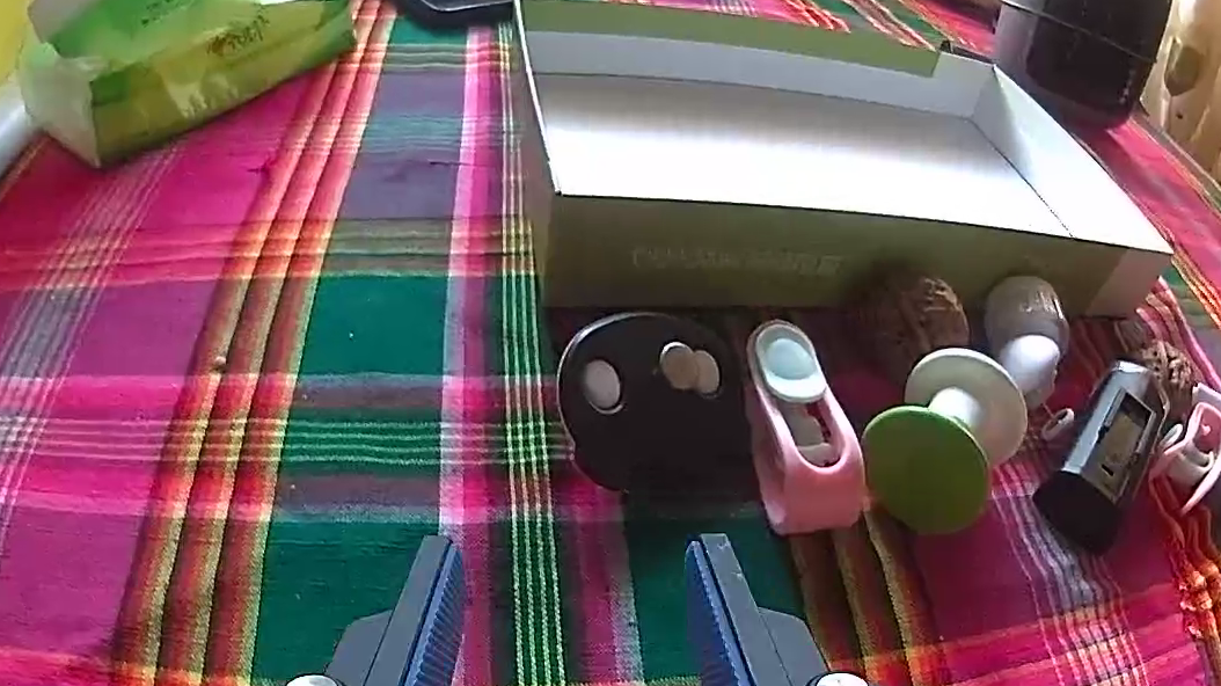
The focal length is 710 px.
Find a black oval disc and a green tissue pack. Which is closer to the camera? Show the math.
Black oval disc: pixel (649, 398), depth ≈ 14.7 cm
Green tissue pack: pixel (190, 34), depth ≈ 22.5 cm
Depths: 14.7 < 22.5
Answer: black oval disc
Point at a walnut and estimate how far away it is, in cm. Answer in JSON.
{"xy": [914, 315], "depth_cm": 17.1}
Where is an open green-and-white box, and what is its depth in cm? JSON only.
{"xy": [794, 143], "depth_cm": 26.4}
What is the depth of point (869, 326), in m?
0.183
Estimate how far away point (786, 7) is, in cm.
40.0
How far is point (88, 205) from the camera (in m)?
0.204
